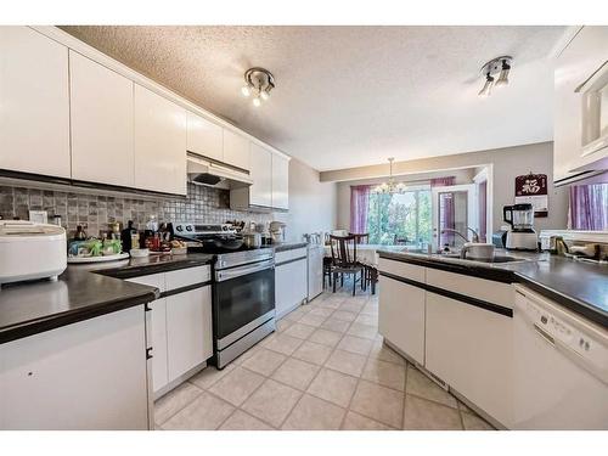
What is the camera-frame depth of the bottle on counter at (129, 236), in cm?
167.7
